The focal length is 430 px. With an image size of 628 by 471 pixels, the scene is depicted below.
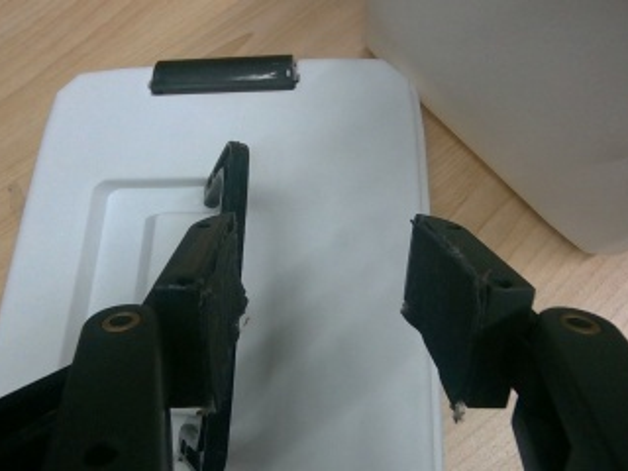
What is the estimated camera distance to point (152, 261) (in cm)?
17.6

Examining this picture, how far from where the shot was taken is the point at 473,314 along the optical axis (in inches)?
3.04

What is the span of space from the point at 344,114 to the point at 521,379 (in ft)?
0.46

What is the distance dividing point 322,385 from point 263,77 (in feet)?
0.44

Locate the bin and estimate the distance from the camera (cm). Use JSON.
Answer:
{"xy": [546, 97], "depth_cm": 14.7}

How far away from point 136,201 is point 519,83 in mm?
158

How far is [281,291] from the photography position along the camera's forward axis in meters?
0.17

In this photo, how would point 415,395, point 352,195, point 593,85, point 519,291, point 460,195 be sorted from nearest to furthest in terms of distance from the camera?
point 519,291 < point 593,85 < point 415,395 < point 352,195 < point 460,195

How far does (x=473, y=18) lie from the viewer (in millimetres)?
150

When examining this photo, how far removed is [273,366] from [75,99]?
6.20 inches

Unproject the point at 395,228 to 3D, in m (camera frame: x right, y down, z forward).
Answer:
(0.032, -0.003, 0.174)

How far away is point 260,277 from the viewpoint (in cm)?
17.1

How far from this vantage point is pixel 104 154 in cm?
18.8

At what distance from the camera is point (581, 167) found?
0.506ft

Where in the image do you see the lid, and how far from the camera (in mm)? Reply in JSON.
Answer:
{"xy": [330, 197], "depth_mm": 179}

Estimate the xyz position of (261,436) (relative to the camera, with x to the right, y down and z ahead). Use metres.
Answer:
(-0.019, 0.073, 0.153)

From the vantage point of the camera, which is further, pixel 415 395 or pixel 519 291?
pixel 415 395

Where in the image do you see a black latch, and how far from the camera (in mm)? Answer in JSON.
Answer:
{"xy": [224, 75], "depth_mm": 194}

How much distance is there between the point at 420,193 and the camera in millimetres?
179

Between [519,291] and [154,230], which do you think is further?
[154,230]
